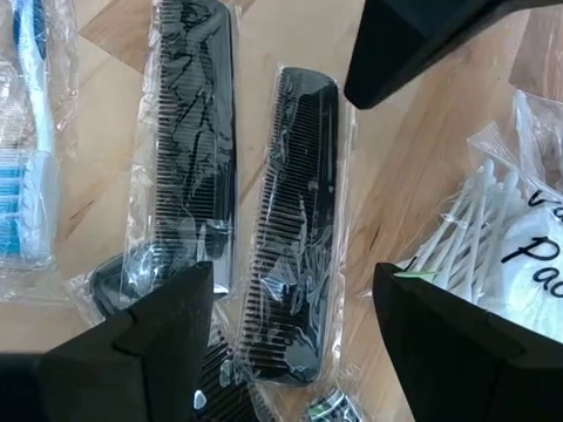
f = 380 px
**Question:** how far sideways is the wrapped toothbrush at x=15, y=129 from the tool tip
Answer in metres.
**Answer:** 0.095 meters left

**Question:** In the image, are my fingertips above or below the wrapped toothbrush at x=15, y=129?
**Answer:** below

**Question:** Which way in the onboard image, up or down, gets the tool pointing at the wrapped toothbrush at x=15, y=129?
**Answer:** up

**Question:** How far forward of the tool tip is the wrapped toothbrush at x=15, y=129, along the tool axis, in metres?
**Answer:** 0.037 meters

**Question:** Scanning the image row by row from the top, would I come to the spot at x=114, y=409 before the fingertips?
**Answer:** no

